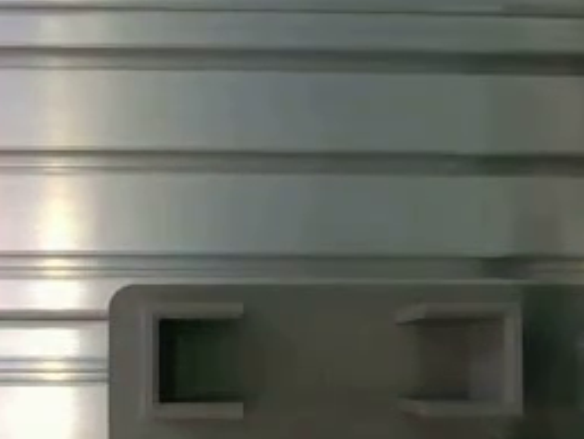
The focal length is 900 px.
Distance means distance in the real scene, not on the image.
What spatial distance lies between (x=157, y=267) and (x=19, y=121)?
7.6 cm

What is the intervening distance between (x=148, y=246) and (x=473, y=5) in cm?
15.7

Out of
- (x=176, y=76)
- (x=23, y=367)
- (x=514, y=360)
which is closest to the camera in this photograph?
(x=514, y=360)

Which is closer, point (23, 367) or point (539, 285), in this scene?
point (23, 367)

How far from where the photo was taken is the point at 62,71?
13.52 inches

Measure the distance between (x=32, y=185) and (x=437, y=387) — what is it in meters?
0.170

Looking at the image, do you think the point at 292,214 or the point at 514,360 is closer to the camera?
the point at 514,360

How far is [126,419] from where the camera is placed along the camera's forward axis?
32.1 centimetres

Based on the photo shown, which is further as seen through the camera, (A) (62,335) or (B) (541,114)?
(B) (541,114)

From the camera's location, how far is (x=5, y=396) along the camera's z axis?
1.062ft

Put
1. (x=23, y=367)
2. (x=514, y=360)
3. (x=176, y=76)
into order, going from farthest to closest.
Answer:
(x=176, y=76), (x=23, y=367), (x=514, y=360)

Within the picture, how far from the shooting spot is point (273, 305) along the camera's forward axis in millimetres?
334

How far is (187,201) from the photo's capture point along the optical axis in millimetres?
342

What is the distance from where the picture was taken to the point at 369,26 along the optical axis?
1.185ft

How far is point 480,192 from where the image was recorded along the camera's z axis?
14.05 inches

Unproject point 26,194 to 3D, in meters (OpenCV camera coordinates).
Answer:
(-0.101, -0.010, 0.335)

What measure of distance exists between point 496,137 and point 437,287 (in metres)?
0.064

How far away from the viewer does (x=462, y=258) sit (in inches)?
13.90

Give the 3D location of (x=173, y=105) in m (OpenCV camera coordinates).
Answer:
(-0.045, -0.043, 0.347)

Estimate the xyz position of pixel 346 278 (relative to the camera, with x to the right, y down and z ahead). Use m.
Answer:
(0.020, 0.023, 0.346)

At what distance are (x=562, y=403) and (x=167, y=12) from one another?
0.211 m

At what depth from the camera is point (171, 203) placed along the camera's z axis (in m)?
0.341

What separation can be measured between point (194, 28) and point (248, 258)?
0.090 m
